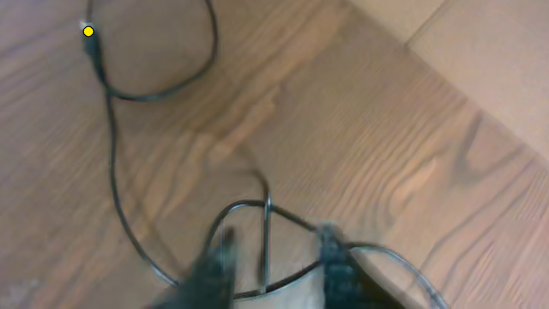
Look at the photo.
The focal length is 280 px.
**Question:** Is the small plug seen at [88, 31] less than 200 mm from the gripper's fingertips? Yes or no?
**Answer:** No.

